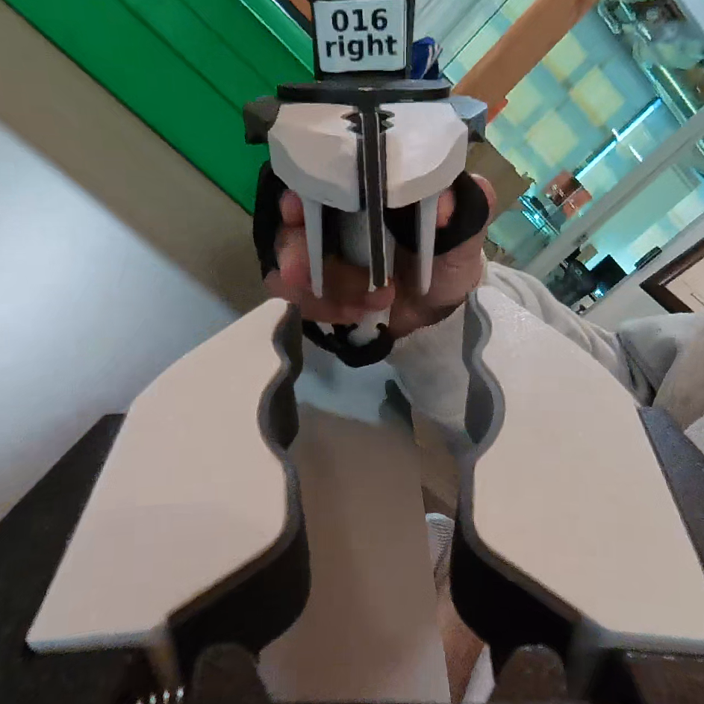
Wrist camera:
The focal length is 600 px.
Find the depth of the spot at pixel 369,328.
=> 28.0cm
Calculate the distance from the spot at pixel 194,272 to the spot at pixel 418,457.
=> 16.6cm
Depth comparison between the spot at pixel 201,9 and the spot at pixel 450,239: which is farther?
=> the spot at pixel 201,9
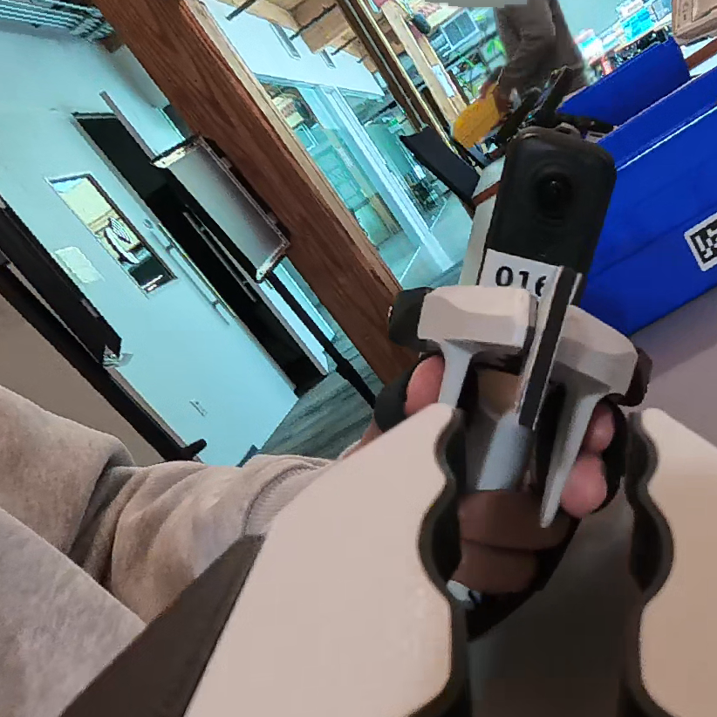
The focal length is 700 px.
Find the depth of the spot at pixel 335,400.
=> 480.7cm
Calculate the distance from the strip located at 532,387 to the spot at pixel 230,693.
=> 9.2cm
Depth comparison between the strip located at 532,387 and the spot at pixel 691,446: which is farther?
=> the strip located at 532,387
